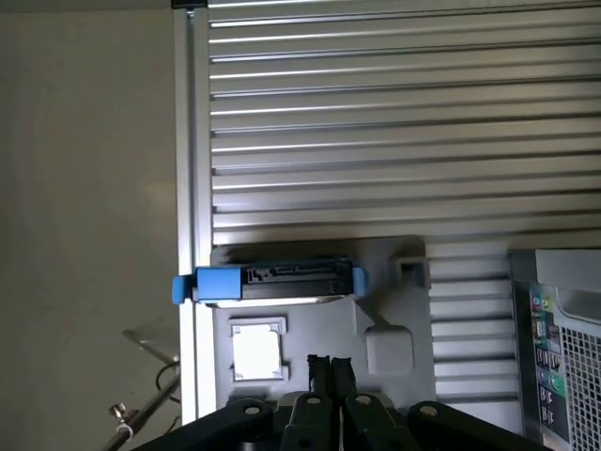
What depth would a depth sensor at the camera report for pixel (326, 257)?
approximately 37.5 cm
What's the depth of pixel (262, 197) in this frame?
approximately 38.4 cm
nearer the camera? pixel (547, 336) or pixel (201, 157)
pixel (547, 336)
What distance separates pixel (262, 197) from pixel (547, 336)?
approximately 29.6 cm
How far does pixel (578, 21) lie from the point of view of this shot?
approximately 38.5 cm
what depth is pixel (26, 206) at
approximately 128.5 cm
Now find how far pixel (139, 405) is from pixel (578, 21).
approximately 140.9 cm
